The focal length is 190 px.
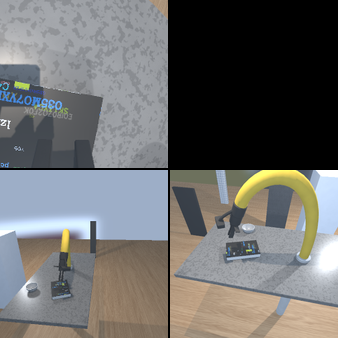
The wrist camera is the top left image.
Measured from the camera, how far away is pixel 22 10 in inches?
8.97

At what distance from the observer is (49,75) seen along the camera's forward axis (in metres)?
0.244

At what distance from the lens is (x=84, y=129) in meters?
0.235

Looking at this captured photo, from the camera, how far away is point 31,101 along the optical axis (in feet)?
0.686

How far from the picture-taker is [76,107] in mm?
231

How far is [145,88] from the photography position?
30.7 cm

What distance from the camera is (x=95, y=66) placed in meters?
0.270

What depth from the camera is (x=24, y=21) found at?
22.9cm
